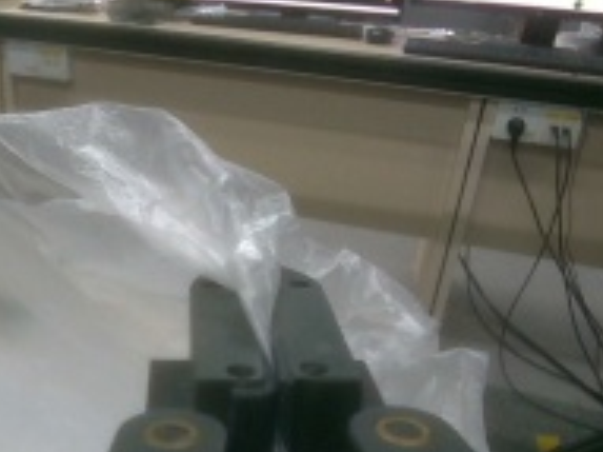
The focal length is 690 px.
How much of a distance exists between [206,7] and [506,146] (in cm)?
84.8

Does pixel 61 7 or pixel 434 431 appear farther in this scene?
pixel 61 7

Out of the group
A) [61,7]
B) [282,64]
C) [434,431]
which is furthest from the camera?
[61,7]

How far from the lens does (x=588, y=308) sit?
5.444 ft

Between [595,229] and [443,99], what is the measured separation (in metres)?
0.44

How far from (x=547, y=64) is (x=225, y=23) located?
2.508ft

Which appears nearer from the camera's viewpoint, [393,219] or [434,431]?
[434,431]

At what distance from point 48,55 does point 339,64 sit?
907 mm

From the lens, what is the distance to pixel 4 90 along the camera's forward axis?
1725 millimetres

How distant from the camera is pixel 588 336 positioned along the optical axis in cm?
173.0

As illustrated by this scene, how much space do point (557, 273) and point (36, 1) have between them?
1531 millimetres

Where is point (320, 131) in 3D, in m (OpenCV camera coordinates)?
(0.038, -0.226, 1.705)

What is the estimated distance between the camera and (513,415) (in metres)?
1.71

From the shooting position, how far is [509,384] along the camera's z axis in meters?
1.83

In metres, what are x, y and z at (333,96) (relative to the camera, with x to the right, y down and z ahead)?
(0.066, -0.301, 1.667)

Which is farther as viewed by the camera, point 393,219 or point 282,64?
point 393,219

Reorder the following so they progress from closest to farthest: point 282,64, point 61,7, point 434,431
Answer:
point 434,431 → point 282,64 → point 61,7

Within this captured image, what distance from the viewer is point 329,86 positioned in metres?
1.66

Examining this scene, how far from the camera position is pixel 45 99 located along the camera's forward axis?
1741 millimetres

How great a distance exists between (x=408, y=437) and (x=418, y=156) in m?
1.66

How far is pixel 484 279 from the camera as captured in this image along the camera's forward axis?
2.05m

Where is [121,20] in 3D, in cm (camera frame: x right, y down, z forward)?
(-43.9, -49.9, 165.7)

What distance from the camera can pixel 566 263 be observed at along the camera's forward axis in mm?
1664
